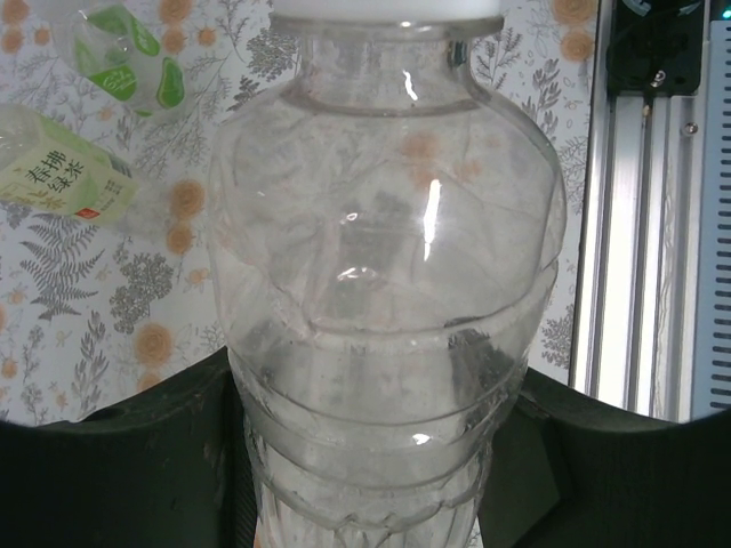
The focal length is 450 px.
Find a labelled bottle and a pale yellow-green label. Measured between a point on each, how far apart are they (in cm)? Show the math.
Labelled bottle: at (99, 39), depth ~ 34.9 cm
Pale yellow-green label: at (66, 176), depth ~ 30.9 cm
Offset in the image plane ~ 11.7 cm
Depth offset = 34.9 - 30.9 = 4.0 cm
Distance = sqrt(offset in the image plane**2 + depth offset**2) = sqrt(11.7**2 + 4.0**2) = 12.4 cm
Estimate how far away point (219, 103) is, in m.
0.45
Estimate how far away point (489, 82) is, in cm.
41.1
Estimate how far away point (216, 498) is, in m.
0.09
